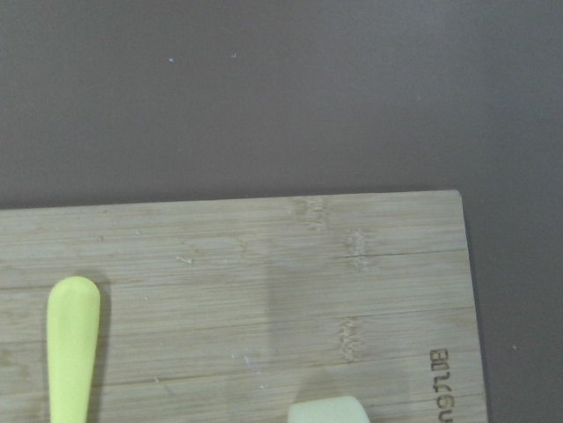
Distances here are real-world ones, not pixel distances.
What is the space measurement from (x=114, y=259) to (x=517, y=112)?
25.4 cm

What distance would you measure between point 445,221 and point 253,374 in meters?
0.130

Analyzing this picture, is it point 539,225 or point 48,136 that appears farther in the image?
point 539,225

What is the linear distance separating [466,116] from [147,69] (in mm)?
193

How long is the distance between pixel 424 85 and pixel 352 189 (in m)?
0.082

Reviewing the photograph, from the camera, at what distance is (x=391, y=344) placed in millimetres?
211

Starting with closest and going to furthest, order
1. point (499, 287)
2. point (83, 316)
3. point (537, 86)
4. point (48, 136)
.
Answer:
point (83, 316)
point (48, 136)
point (499, 287)
point (537, 86)

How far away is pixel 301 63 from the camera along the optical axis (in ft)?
0.801

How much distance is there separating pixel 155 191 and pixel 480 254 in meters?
0.190

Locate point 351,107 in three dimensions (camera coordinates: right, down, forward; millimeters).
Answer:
(41, -64, 244)

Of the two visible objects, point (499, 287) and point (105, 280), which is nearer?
point (105, 280)

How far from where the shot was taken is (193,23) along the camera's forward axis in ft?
0.784

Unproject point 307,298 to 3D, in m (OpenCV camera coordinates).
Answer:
(0.013, 0.043, 0.209)

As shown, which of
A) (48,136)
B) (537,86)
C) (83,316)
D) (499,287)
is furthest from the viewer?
(537,86)

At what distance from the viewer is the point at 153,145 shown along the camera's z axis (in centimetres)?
22.5

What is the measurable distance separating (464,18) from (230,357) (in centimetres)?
25.1

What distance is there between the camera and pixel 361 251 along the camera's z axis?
0.708 feet

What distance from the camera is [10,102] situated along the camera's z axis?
0.218 m

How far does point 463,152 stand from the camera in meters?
0.250

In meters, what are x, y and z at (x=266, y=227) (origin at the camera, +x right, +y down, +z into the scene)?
(-0.008, 0.007, 0.211)

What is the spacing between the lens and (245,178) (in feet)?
0.752

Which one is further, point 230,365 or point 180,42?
point 180,42

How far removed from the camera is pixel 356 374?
0.206 m
